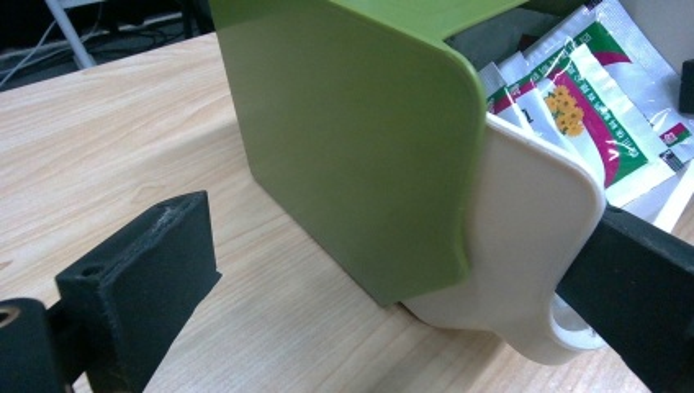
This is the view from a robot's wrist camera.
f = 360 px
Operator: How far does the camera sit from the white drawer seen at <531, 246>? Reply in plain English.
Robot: The camera is 8.1 cm from the white drawer seen at <531, 246>.
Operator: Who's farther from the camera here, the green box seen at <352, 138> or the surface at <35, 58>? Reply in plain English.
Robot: I think the surface at <35, 58>.
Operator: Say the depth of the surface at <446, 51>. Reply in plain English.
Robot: The camera is 7.6 cm from the surface at <446, 51>.
